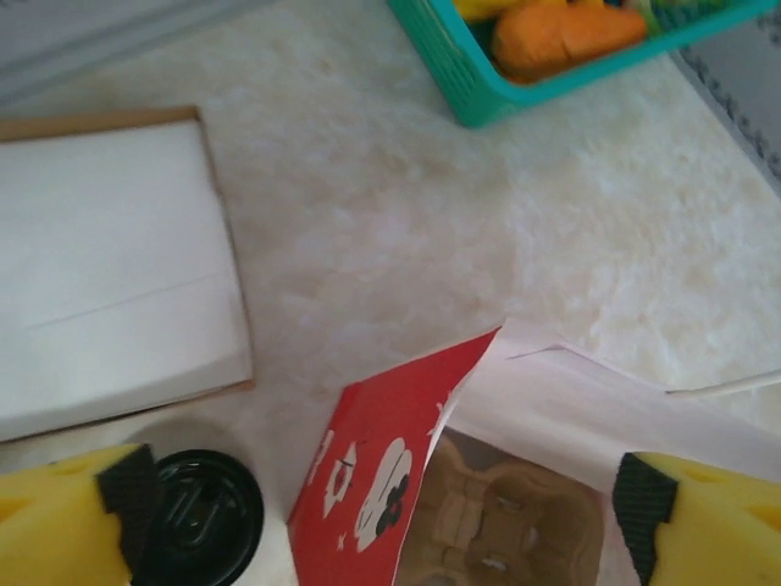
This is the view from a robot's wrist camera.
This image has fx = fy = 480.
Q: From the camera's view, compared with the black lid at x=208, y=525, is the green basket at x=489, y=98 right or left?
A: Right.
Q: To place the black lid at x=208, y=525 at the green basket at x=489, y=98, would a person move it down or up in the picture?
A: Up.
